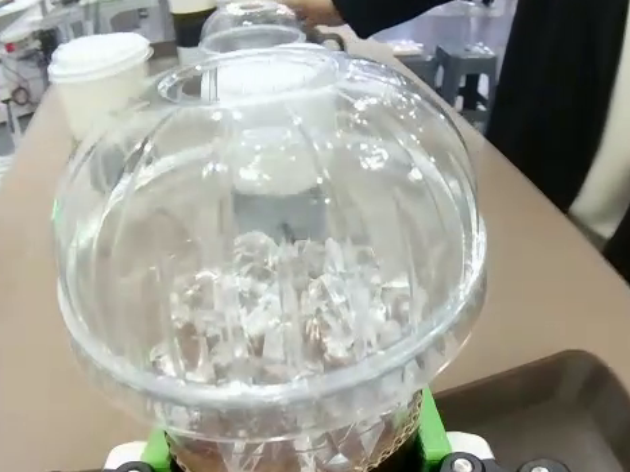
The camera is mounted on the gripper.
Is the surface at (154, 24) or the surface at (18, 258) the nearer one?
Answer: the surface at (18, 258)
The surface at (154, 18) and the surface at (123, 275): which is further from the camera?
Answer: the surface at (154, 18)
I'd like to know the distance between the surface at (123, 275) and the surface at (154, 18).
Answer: 238.4 centimetres
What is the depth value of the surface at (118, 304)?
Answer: 7.4 centimetres
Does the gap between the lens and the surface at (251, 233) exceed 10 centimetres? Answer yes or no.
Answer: no
